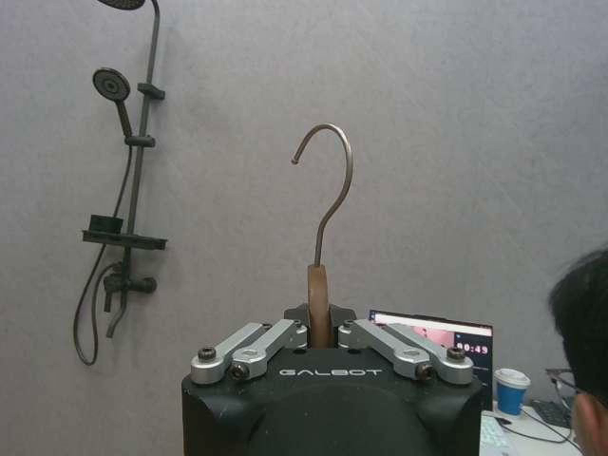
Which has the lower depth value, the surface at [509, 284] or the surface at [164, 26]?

surface at [509, 284]

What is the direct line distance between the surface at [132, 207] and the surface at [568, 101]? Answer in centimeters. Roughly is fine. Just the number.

147

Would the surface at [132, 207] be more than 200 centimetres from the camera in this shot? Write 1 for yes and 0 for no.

0

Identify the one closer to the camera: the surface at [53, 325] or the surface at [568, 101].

surface at [568, 101]

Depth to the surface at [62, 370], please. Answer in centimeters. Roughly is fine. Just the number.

120

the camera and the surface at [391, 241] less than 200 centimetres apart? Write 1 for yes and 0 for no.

1

